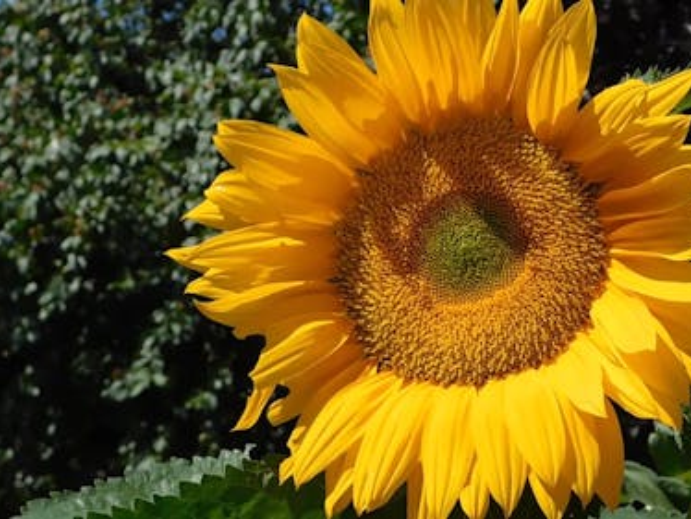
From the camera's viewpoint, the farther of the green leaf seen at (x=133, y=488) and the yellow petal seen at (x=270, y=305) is the green leaf.
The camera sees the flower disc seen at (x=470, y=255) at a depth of 37.7 inches.
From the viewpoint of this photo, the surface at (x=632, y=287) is 34.2 inches away.
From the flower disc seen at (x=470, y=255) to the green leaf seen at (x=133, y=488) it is 8.6 inches.
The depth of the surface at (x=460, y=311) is 36.8 inches.
